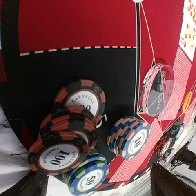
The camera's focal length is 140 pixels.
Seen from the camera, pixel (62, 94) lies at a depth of 7.8 centimeters.
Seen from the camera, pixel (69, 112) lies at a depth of 7.7 centimeters.
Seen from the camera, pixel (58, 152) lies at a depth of 7.4 centimeters.
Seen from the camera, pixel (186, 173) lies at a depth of 64.2 centimeters.
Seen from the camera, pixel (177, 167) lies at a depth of 68.6 centimeters.
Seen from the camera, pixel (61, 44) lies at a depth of 7.1 centimeters.
